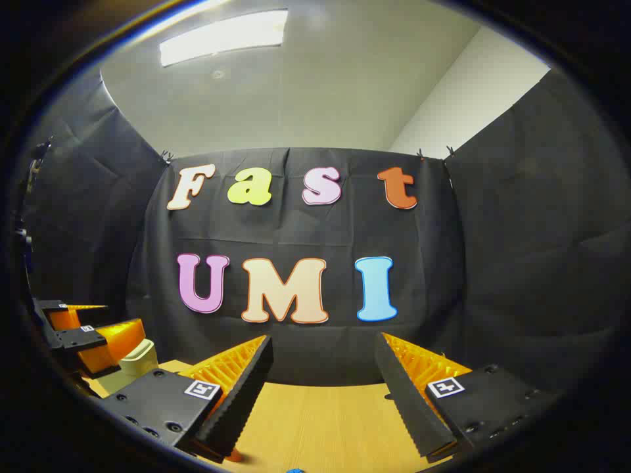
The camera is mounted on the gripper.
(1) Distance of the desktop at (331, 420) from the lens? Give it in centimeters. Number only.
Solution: 42.0
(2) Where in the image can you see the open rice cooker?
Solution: Can't see any open rice cooker.
